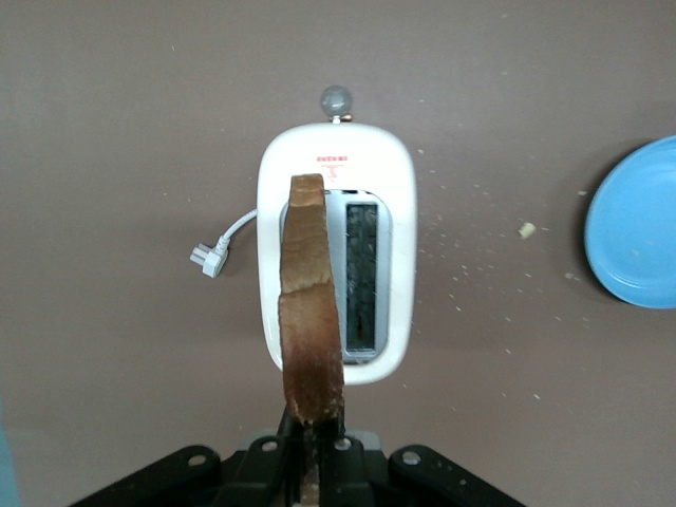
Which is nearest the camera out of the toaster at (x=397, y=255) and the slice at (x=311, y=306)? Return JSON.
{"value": "slice"}
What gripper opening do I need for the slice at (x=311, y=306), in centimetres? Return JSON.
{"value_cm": 1.9}
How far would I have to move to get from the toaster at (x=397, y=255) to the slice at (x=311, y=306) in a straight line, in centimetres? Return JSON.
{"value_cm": 20.1}
